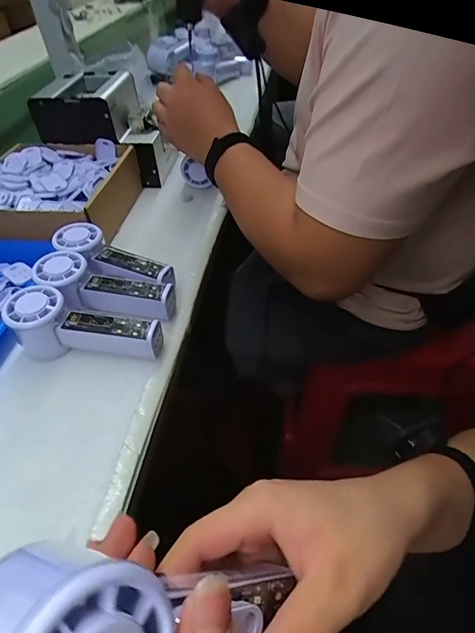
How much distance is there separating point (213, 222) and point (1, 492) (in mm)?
416

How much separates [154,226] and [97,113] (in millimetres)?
188

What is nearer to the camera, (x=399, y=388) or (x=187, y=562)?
(x=187, y=562)

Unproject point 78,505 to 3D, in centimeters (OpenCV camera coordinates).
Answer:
(-12.6, 15.0, 31.9)

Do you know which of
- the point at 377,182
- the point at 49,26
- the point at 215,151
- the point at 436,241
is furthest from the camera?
the point at 49,26

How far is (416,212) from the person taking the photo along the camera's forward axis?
13.16 inches

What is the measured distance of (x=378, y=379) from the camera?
0.679 metres

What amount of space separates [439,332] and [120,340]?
462 mm

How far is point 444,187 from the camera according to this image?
323mm

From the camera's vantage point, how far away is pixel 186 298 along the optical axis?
1.565 ft

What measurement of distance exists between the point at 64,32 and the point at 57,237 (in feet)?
1.521

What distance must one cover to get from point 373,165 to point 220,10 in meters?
0.484

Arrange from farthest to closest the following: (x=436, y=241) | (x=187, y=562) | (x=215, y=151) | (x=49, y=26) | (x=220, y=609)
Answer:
(x=49, y=26) > (x=215, y=151) > (x=436, y=241) > (x=187, y=562) > (x=220, y=609)

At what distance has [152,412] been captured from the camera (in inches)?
14.66

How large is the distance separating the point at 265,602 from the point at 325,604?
0.030 metres

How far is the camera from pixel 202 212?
63.0cm

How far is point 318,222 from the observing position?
0.365m

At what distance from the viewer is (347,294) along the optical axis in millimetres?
434

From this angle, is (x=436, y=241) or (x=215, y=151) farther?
(x=215, y=151)

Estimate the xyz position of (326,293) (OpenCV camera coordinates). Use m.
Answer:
(0.097, -0.025, 0.435)

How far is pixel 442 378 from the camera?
0.662m

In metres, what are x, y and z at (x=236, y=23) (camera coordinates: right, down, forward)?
(-0.001, -0.430, 0.590)

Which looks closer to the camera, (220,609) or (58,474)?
(220,609)
